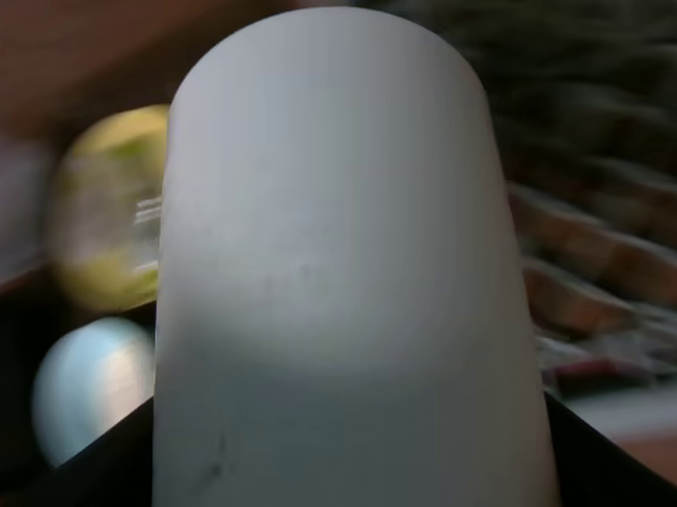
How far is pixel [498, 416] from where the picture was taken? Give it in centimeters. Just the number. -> 6.0
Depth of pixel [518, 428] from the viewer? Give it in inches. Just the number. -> 2.4
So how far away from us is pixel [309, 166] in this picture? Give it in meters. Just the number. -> 0.064
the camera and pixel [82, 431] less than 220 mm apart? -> No.
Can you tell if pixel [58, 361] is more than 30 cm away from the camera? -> Yes.
